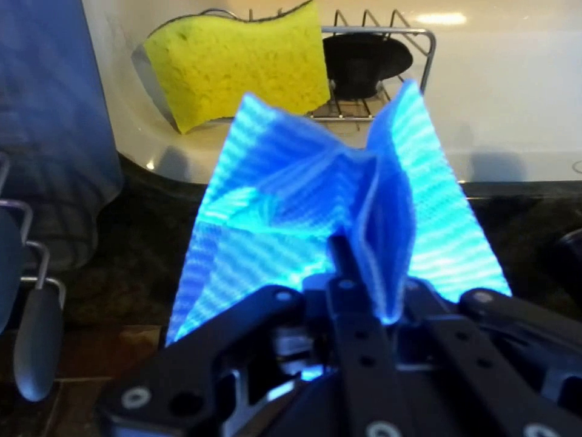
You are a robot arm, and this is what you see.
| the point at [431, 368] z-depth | 9.8cm. |
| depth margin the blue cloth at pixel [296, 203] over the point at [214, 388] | 6.1cm. |
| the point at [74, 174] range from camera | 25.6cm. |
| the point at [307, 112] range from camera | 33.2cm. |
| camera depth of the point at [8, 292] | 18.1cm. |
